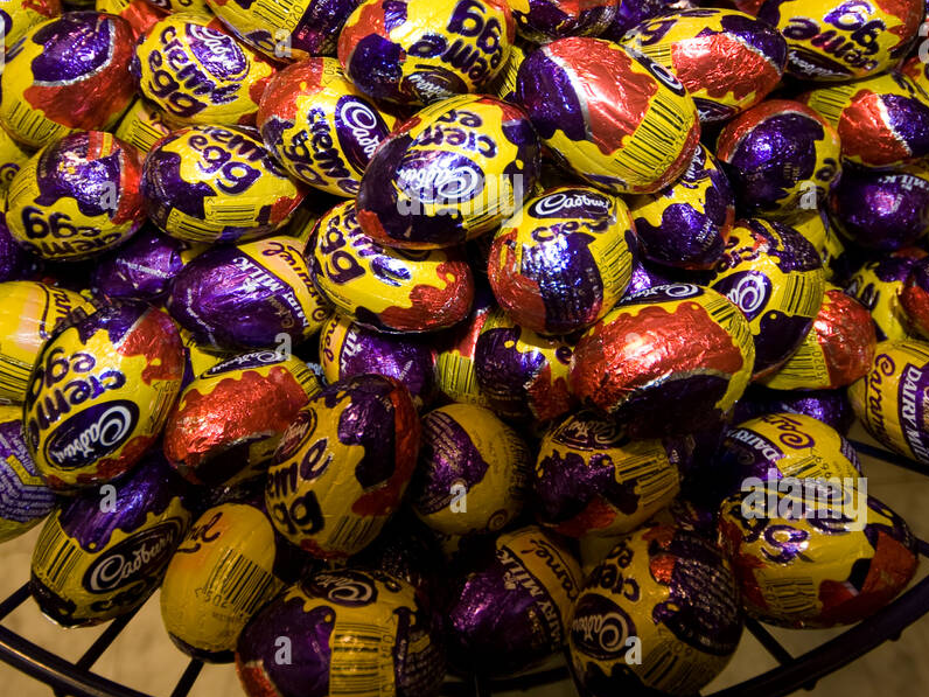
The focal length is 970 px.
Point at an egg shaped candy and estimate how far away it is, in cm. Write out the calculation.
Location: (342, 645)
Edge pixels: (237, 650), (438, 639)
Apparent size = √((438 - 237)² + (650 - 639)²) = 201 px
True size ≈ 5.4 cm
Depth = focal length · true size / apparent size = 970 · 5.4 / 201 = 26.1 cm
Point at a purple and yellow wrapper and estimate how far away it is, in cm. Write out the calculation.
Location: (102, 392)
Edge pixels: (49, 483), (152, 307)
Apparent size = √((152 - 49)² + (483 - 307)²) = 204 px
True size ≈ 5.8 cm
Depth = focal length · true size / apparent size = 970 · 5.8 / 204 = 27.6 cm
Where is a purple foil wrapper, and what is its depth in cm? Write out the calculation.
Location: (140, 267)
Edge pixels: (91, 287), (184, 249)
Apparent size = √((184 - 91)² + (287 - 249)²) = 100 px
True size ≈ 3.3 cm
Depth = focal length · true size / apparent size = 970 · 3.3 / 100 = 32.0 cm
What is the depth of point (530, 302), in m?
0.264
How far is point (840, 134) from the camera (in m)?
0.313
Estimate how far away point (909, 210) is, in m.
0.319
